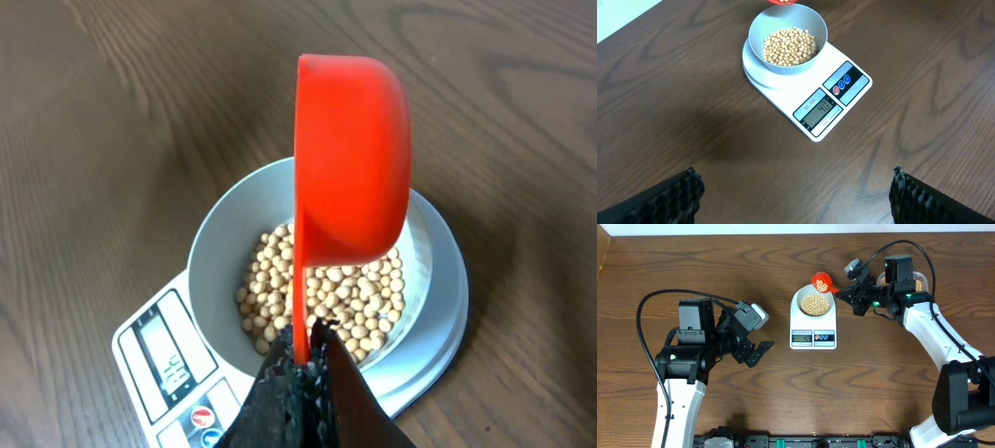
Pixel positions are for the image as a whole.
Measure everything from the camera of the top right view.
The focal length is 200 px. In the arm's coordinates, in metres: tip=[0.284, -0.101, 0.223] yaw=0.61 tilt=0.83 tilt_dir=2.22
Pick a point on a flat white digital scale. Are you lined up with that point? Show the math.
Flat white digital scale: at (846, 81)
Where the gripper would land, going straight down: (801, 188)
Gap right in the picture ≈ 0.078 m
Gap up in the picture ≈ 0.174 m
Picture right, in the arm's axes = (cos(yaw), sin(yaw)) = (cos(0.61), sin(0.61)) = (0.820, 0.573)
Picture up, in the arm's axes = (-sin(yaw), cos(yaw)) = (-0.573, 0.820)
Move = gap right · picture right + gap up · picture up = 0.078 · (0.820, 0.573) + 0.174 · (-0.573, 0.820) = (-0.036, 0.187) m
Target = tip + move = (0.284, -0.101) + (-0.036, 0.187) = (0.248, 0.086) m
Distance to move = √((-0.036)² + 0.187²) = 0.190 m
Lined up (within 0.02 m)? 0.190 ≥ 0.02, so no
